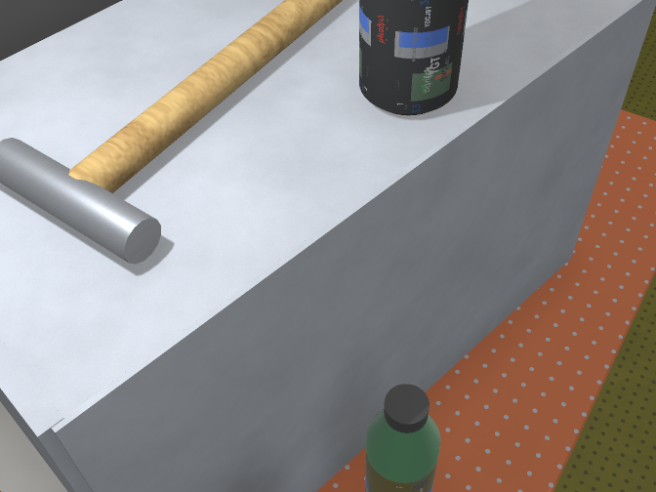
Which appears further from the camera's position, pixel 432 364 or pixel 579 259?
pixel 579 259

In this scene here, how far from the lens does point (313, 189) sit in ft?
1.466

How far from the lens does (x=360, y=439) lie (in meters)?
0.662

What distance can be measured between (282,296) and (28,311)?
13.2 centimetres

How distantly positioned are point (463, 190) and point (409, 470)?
19.6cm

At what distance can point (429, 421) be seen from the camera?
21.44 inches

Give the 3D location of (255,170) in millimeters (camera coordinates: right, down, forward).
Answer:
(-43, -44, 458)

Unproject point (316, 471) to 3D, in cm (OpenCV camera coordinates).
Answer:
(-0.9, 18.0, 62.9)

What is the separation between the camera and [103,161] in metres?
0.431

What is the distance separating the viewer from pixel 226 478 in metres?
0.515

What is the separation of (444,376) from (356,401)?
0.490 ft

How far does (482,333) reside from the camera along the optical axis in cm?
73.7

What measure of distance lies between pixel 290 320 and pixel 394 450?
0.146 metres

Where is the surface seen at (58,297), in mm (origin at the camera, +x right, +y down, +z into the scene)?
(-139, 26, 403)

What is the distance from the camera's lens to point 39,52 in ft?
1.766

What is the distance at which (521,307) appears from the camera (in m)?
0.774

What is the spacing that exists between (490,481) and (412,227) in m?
0.277

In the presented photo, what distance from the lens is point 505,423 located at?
69.5 cm

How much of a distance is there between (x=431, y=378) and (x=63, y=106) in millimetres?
392
